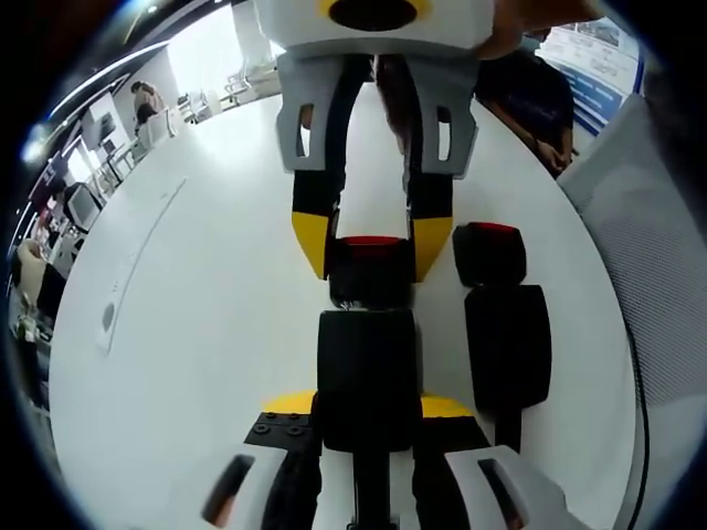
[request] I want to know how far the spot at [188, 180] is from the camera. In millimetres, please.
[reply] Approx. 268 millimetres
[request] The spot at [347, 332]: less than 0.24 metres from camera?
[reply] Yes
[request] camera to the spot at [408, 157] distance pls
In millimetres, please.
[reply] Approx. 107 millimetres
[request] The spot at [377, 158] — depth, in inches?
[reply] Approx. 9.4 inches
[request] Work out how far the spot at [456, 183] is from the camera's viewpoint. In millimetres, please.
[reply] Approx. 213 millimetres
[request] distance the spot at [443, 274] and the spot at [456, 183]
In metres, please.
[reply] Approx. 0.117 metres
